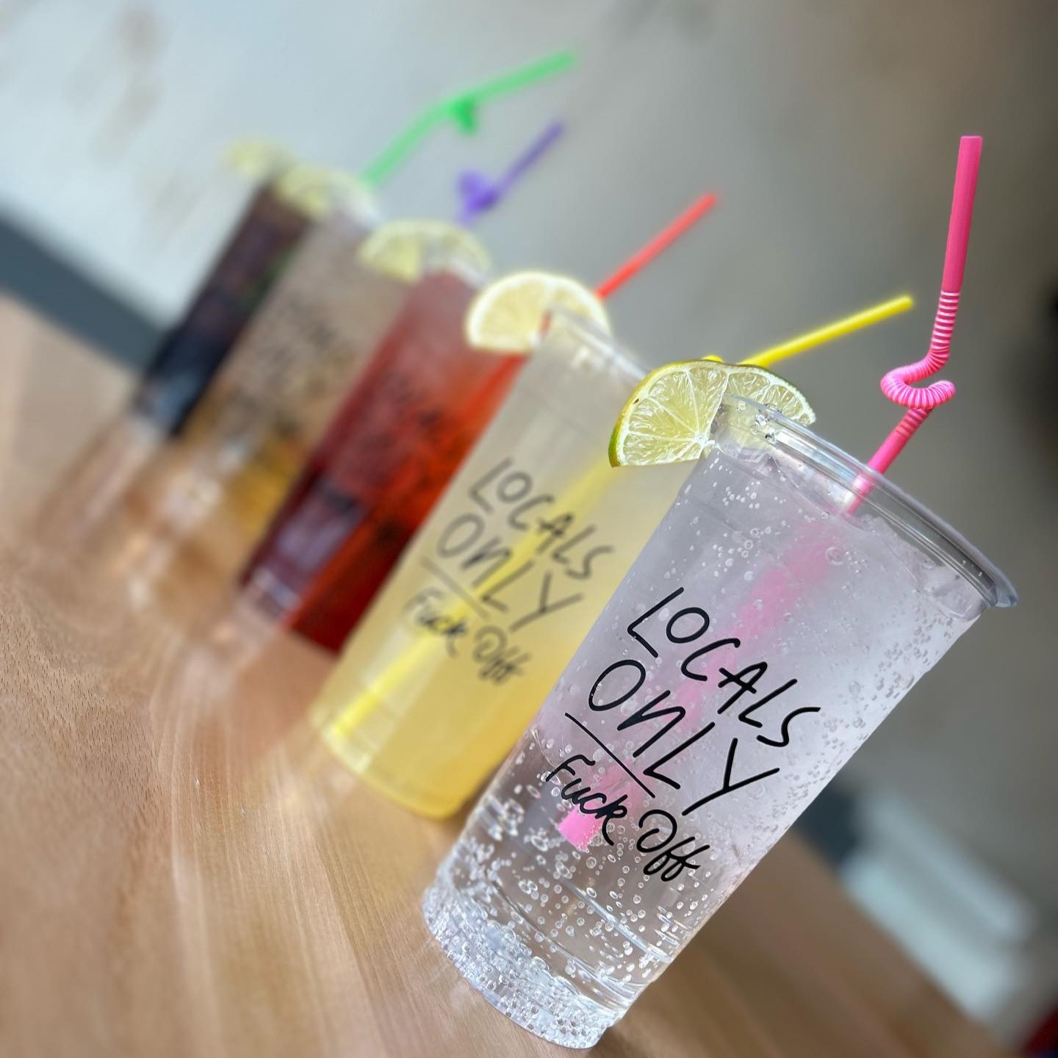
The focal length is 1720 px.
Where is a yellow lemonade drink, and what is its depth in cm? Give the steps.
Pixel: (498, 583)
Edge pixels: (384, 790), (621, 350)
Span in the image = √((621 − 384)² + (790 − 350)²) = 500 px
Actual span ≈ 16.0 cm
Depth = focal length × actual span ÷ span in the image = 1720 × 16.0 ÷ 500 = 55.0 cm
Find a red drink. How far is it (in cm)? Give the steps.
Pixel: (379, 466)
Edge pixels: (290, 624), (474, 291)
Span in the image = √((474 − 290)² + (624 − 291)²) = 380 px
Actual span ≈ 15.2 cm
Depth = focal length × actual span ÷ span in the image = 1720 × 15.2 ÷ 380 = 68.8 cm
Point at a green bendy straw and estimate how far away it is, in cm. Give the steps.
Pixel: (459, 111)
Edge pixels: (360, 173), (567, 50)
Span in the image = √((567 − 360)² + (173 − 50)²) = 241 px
Actual span ≈ 9.7 cm
Depth = focal length × actual span ÷ span in the image = 1720 × 9.7 ÷ 241 = 69.2 cm
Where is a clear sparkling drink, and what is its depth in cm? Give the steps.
Pixel: (699, 719)
Edge pixels: (488, 995), (884, 481)
Span in the image = √((884 − 488)² + (995 − 481)²) = 649 px
Actual span ≈ 16.7 cm
Depth = focal length × actual span ÷ span in the image = 1720 × 16.7 ÷ 649 = 44.3 cm
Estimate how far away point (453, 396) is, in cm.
66.5
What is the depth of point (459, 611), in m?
0.555
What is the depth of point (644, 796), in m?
0.444
